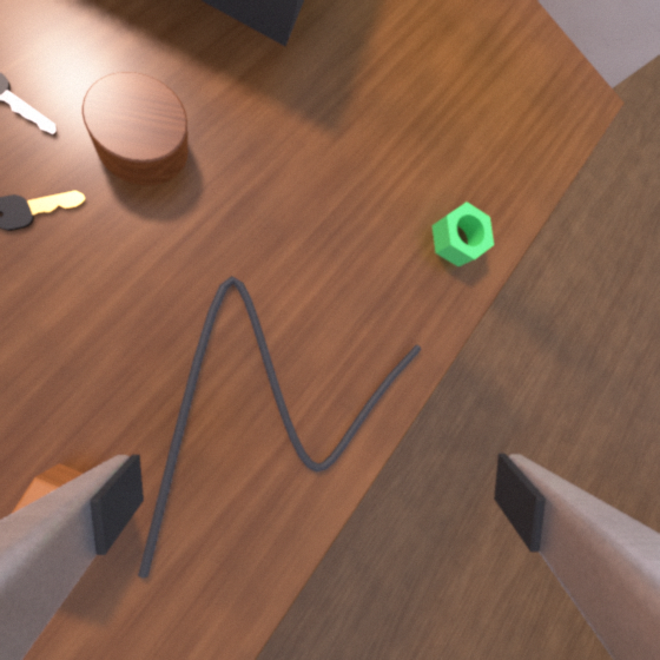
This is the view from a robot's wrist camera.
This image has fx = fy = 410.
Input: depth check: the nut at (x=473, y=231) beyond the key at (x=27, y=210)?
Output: yes
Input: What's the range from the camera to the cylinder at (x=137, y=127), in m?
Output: 0.231 m
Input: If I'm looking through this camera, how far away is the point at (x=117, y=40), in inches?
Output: 10.4 in
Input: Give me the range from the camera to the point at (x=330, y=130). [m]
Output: 0.304 m
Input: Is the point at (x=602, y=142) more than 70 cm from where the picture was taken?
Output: yes
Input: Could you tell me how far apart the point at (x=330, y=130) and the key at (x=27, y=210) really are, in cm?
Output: 20.3 cm
